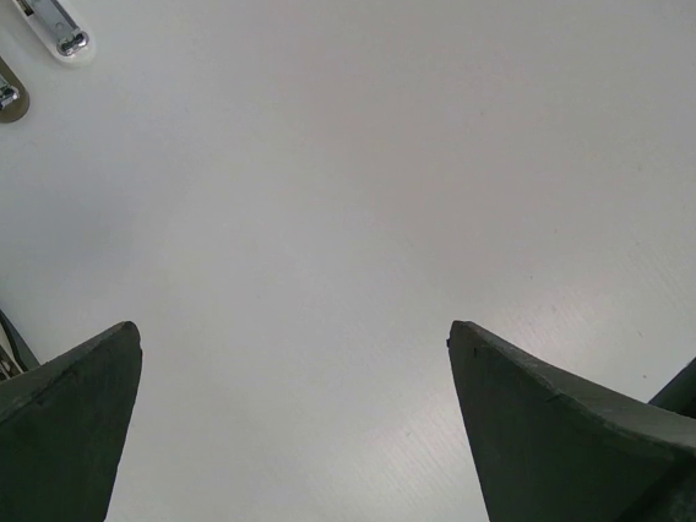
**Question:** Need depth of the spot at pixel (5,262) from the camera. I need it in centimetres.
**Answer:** around 28.7 centimetres

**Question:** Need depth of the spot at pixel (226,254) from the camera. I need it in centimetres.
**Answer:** around 31.9 centimetres

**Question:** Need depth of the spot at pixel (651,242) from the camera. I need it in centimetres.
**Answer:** around 39.6 centimetres

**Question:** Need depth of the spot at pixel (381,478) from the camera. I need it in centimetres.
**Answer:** around 32.9 centimetres

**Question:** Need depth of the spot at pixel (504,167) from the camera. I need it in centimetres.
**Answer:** around 37.2 centimetres

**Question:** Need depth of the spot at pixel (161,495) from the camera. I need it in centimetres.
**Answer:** around 29.5 centimetres

